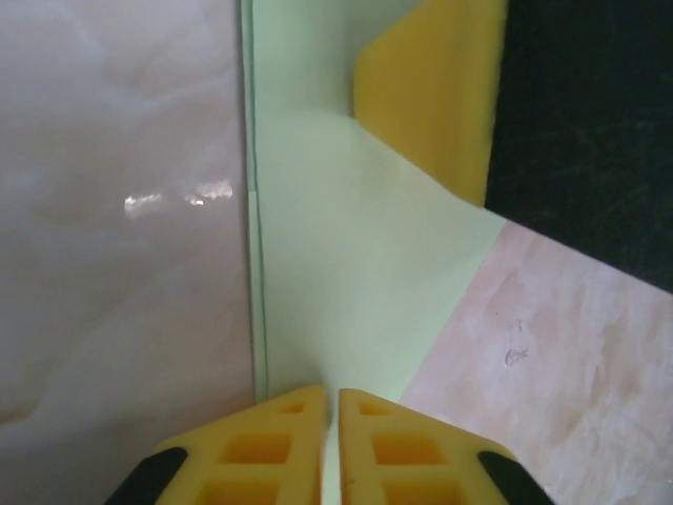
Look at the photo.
<question>depth check: pixel [188, 322] beyond pixel [434, 223]?</question>
<answer>no</answer>
<question>Along the viewing direction, how far away is pixel [273, 108]?</question>
<answer>approximately 8.2 cm</answer>
<question>Seen from the camera, which is farther off, pixel [256, 377] or pixel [38, 147]?</question>
<answer>pixel [256, 377]</answer>
